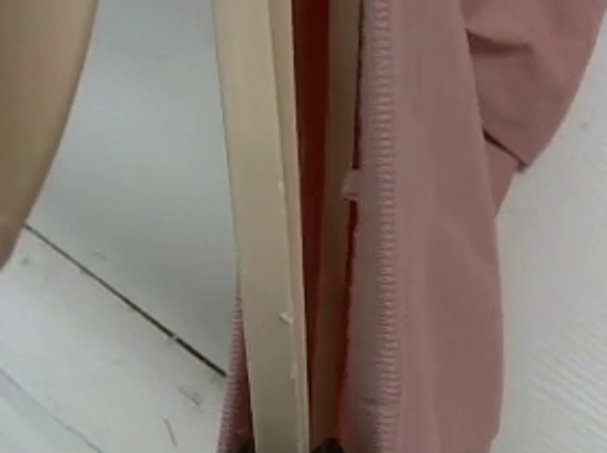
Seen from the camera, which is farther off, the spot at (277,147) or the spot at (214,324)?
the spot at (214,324)
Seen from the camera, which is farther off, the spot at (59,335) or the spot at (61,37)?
the spot at (59,335)
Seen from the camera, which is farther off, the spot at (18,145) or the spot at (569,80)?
the spot at (569,80)
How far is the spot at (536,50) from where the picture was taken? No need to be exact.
roughly 19in
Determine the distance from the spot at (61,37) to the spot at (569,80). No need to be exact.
roughly 18in
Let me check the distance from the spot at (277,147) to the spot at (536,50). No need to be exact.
roughly 16in
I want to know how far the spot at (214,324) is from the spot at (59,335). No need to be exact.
roughly 4in
